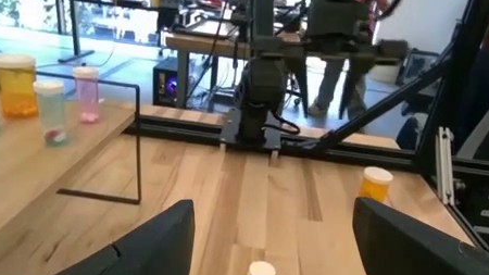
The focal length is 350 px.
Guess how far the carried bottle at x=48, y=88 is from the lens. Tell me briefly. The carried bottle at x=48, y=88 is at a depth of 0.332 metres.
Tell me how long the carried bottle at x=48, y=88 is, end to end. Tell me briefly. Physically, the carried bottle at x=48, y=88 is about 0.064 metres in length.
